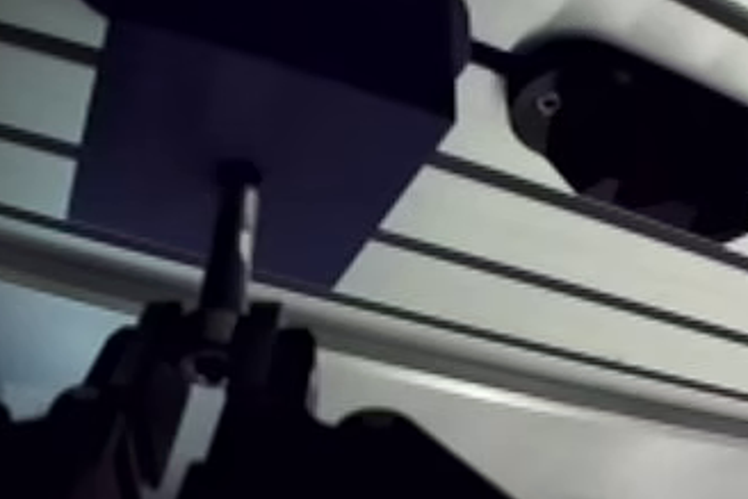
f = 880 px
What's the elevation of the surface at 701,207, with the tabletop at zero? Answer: It's 39mm up.
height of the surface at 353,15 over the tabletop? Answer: Its height is 48mm.
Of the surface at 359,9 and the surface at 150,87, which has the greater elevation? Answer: It's the surface at 150,87.
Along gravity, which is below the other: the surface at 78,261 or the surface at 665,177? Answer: The surface at 78,261 is lower.
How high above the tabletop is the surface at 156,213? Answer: Its height is 71mm.
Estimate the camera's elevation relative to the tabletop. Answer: The camera is at 198mm.
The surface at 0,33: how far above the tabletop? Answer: Its height is 0mm.
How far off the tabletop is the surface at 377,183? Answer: Its height is 71mm.
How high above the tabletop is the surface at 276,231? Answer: Its height is 71mm.
